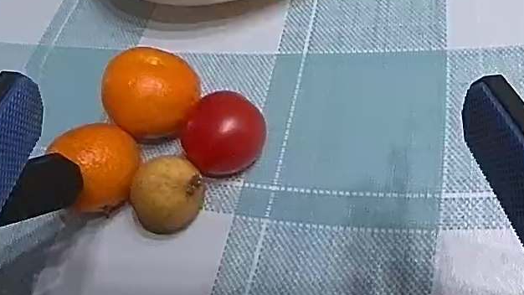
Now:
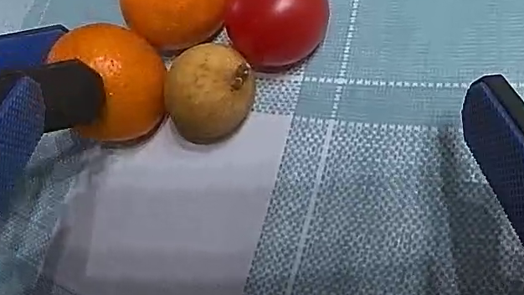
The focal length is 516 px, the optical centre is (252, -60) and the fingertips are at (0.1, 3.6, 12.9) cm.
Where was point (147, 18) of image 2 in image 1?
[126, 107]
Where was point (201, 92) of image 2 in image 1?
[163, 196]
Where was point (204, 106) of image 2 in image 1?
[165, 208]
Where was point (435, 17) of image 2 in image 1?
[355, 137]
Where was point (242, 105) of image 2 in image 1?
[194, 206]
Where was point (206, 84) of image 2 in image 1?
[167, 190]
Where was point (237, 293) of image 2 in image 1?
out of view
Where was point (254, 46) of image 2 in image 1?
[203, 159]
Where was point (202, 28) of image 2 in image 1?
[172, 123]
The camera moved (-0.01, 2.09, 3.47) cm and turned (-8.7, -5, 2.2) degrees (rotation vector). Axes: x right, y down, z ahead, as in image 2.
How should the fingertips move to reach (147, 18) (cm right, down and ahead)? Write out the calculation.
Match in image 1: (126, 107)
Lens distortion: too large to triangulate
Depth ≈ 16.7 cm
Right of the camera = (x - centre x) × depth / focal length = (147 - 252) × 16.7 / 516 = -3.4 cm
Down from the camera = (y - centre y) × depth / focal length = (18 - (-60)) × 16.7 / 516 = 2.5 cm
Offset = (right, down, depth) - fingertips = (-3.4, 2.5, 16.7) - (0.1, 3.6, 12.9) = (-3.5, -1.1, 3.8) cm
Between the fingers? no
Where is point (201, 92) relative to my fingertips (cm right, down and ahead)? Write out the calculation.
Match in image 1: (163, 196)
Lens distortion: too large to triangulate
Depth ≈ 13.9 cm
Right of the camera = (x - centre x) × depth / focal length = (201 - 252) × 13.9 / 516 = -1.4 cm
Down from the camera = (y - centre y) × depth / focal length = (92 - (-60)) × 13.9 / 516 = 4.1 cm
Offset = (right, down, depth) - fingertips = (-1.4, 4.1, 13.9) - (0.1, 3.6, 12.9) = (-1.5, 0.5, 1.0) cm
Between the fingers? maybe
